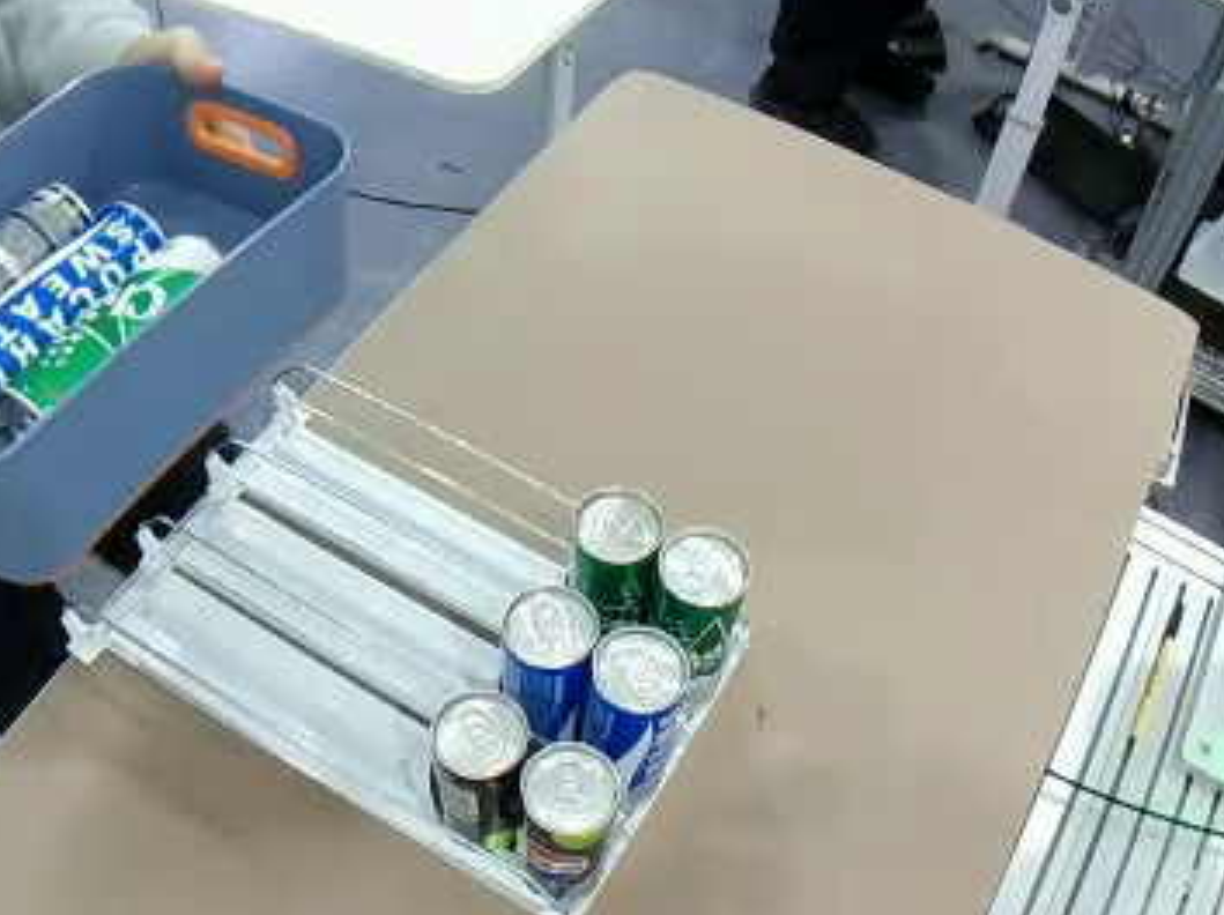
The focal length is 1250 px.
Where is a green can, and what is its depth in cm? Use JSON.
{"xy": [702, 559], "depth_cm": 68.8}
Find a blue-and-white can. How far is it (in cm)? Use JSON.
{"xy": [84, 272], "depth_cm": 64.0}
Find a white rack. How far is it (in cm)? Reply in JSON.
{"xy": [348, 566], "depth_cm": 82.8}
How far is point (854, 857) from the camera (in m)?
0.754
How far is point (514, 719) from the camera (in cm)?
65.3
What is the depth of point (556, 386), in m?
0.922
